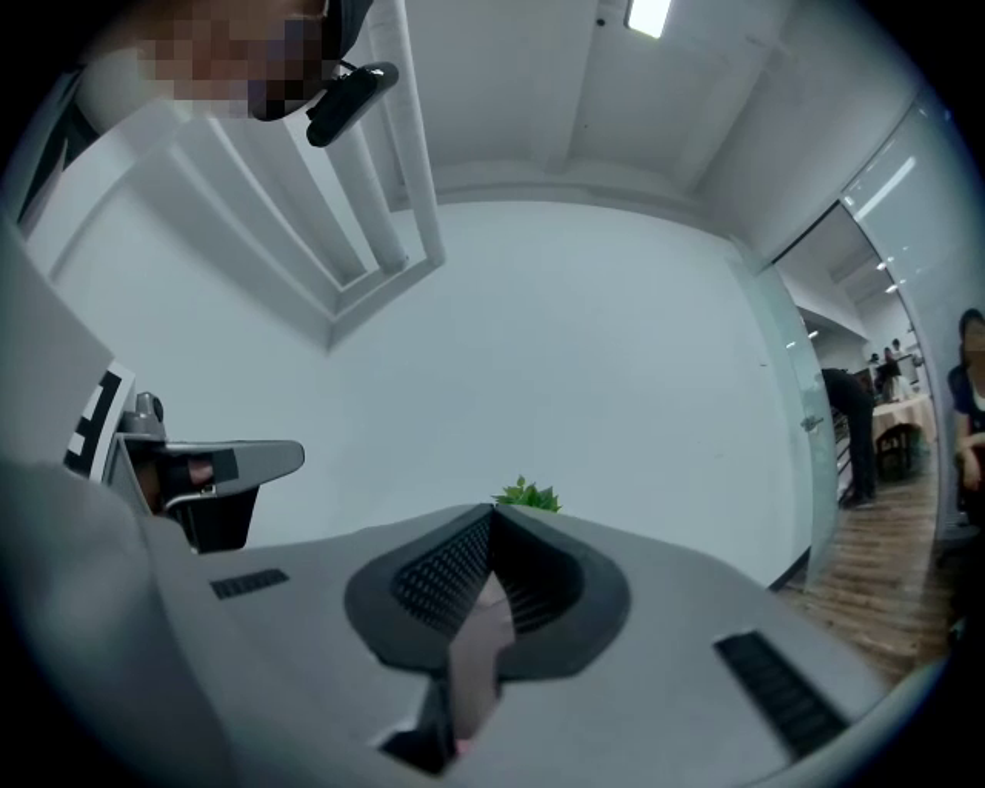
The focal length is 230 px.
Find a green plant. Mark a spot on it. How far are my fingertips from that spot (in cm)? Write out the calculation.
Where the fingertips would meet: at (478, 502), depth ~ 10.7 cm
Green plant: at (528, 494), depth ~ 63.7 cm
Ahead = object depth - fingertip depth = 63.7 - 10.7 = 53.0 cm
Right of the fingertips ~ 11.2 cm
Down from the fingertips ~ 24.1 cm
Total distance = sqrt(ahead**2 + right**2 + down**2) = sqrt(53.0**2 + 11.2**2 + 24.1**2) = 59.3 cm
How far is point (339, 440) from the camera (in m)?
0.747
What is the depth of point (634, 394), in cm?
78.7
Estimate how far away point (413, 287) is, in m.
0.910
